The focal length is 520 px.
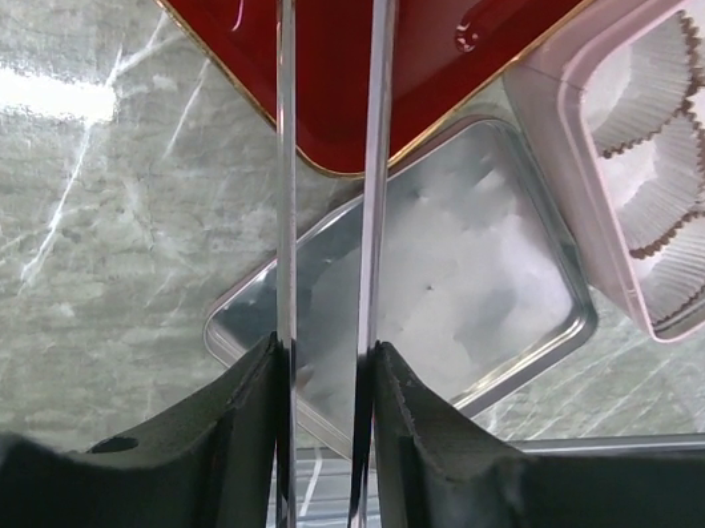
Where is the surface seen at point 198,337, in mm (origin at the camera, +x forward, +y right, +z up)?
(271, -80, -39)

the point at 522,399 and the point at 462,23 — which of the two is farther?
the point at 522,399

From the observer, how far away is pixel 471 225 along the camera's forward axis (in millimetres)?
278

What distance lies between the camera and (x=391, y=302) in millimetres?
292

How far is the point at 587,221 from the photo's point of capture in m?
0.257

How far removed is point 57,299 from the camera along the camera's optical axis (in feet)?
0.790

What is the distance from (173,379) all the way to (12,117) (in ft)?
0.491

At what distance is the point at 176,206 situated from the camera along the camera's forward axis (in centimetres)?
23.2

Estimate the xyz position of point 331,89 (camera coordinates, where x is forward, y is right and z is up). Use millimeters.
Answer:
(220, -8, 72)

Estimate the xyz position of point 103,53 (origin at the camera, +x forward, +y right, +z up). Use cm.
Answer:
(19.5, -9.2, 7.8)

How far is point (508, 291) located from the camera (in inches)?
12.23

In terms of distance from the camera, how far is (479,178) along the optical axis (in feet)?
0.867

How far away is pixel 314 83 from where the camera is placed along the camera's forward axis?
0.216 metres

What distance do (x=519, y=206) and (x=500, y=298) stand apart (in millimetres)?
61

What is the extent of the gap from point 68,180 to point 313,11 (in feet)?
0.394

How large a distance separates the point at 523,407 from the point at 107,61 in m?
0.337

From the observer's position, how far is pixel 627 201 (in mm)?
282

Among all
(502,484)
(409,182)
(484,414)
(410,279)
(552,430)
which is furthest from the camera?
(552,430)

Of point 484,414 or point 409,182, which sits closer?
point 409,182

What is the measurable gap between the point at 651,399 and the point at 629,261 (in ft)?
0.788

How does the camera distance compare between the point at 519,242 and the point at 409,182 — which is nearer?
the point at 409,182

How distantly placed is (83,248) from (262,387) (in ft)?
0.545

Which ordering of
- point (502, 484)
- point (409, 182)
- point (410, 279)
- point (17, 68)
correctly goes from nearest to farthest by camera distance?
1. point (502, 484)
2. point (17, 68)
3. point (409, 182)
4. point (410, 279)
